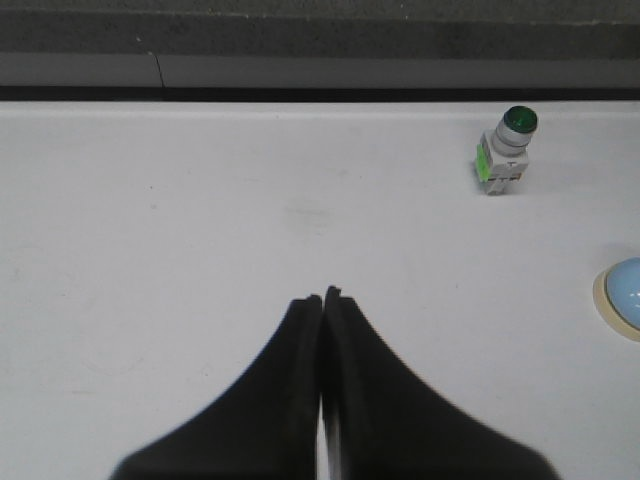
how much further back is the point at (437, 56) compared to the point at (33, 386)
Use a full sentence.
The depth offset of the point at (437, 56) relative to the point at (33, 386) is 4.6 in.
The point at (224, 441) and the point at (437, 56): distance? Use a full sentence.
Going straight from the point at (224, 441) to the point at (437, 56) covers 16.8 in.
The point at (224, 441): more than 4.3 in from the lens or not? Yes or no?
no
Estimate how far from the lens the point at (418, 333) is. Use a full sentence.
The camera sees the point at (418, 333) at a depth of 14.3 in.
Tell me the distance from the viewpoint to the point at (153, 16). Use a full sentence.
The distance from the camera to the point at (153, 16) is 14.9 in.
